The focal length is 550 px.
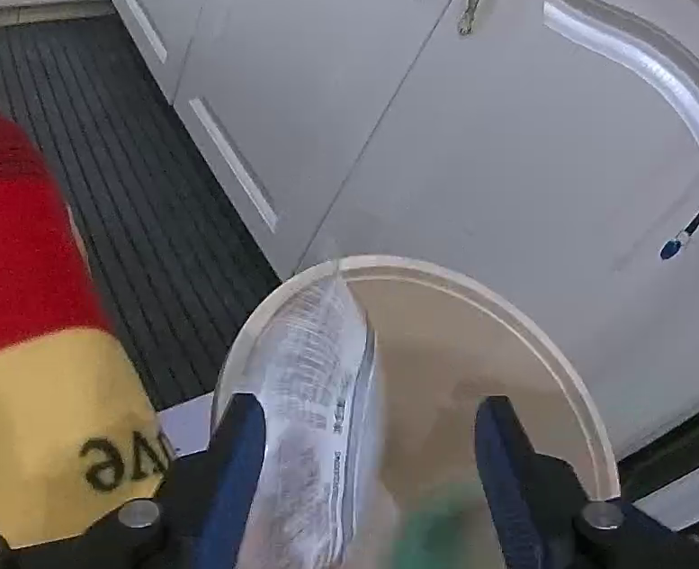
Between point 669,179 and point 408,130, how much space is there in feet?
0.930

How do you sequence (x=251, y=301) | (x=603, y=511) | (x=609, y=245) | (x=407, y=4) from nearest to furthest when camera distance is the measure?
(x=603, y=511) → (x=609, y=245) → (x=407, y=4) → (x=251, y=301)

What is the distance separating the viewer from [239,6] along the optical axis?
74.9cm

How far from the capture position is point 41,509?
0.136 metres

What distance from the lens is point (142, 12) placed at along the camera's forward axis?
1018mm

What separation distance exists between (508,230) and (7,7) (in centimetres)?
119.2

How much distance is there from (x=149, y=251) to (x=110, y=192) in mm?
143

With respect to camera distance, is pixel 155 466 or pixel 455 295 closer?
pixel 155 466

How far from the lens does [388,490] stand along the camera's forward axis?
52.8 centimetres

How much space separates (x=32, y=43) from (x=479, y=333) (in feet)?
3.805

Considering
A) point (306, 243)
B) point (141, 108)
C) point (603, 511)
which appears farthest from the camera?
point (141, 108)

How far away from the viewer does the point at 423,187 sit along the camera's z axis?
579mm

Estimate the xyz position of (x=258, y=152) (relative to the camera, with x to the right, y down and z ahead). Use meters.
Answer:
(-0.136, -0.196, 0.803)

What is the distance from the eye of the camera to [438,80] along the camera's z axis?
1.724ft

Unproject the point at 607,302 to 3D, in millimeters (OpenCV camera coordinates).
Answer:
(227, 16, 450)

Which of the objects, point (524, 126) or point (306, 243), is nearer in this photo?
point (524, 126)

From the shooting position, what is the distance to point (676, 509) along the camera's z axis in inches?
13.93

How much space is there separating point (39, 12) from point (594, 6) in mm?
1207

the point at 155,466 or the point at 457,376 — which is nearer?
the point at 155,466

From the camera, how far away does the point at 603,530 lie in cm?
7.5

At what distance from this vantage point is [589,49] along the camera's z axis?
400mm

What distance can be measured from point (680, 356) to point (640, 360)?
1.53 inches

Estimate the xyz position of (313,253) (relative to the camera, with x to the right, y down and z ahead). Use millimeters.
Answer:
(-49, -43, 758)
